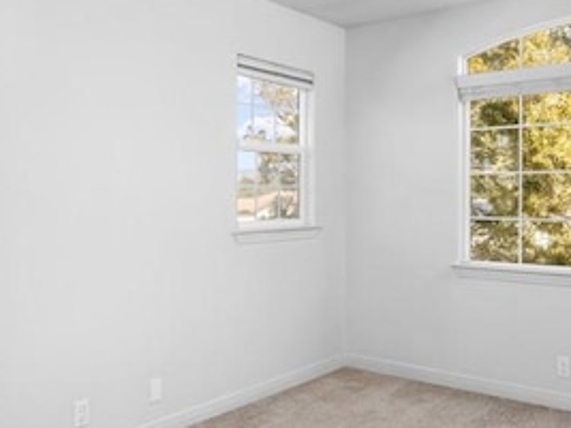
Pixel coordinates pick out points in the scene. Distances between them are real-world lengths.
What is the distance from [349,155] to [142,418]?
2.36 m

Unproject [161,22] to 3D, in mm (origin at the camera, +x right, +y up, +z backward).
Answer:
(-661, 1043, -3541)

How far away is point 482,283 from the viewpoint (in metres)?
4.12

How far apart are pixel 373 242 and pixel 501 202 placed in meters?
1.00

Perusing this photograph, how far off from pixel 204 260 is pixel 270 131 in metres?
1.05

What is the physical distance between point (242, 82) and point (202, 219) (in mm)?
960

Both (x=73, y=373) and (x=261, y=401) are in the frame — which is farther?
(x=261, y=401)

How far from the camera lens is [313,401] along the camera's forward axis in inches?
160

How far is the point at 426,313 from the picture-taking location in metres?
4.40

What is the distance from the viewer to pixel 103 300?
10.8 feet

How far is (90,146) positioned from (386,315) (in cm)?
243

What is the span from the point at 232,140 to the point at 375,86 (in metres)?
1.28

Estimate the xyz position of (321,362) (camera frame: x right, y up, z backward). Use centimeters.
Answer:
(28, -107, -466)

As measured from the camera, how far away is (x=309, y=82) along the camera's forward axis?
452 centimetres

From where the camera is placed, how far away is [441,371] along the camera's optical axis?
14.2 ft

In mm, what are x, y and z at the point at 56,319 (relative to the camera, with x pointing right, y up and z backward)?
(-1053, -490, -3114)

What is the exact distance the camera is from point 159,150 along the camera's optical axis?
3.55m

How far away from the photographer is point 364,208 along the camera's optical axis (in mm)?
4714

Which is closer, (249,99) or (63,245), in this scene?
(63,245)

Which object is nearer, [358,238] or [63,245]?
[63,245]

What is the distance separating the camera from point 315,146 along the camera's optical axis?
4570 millimetres
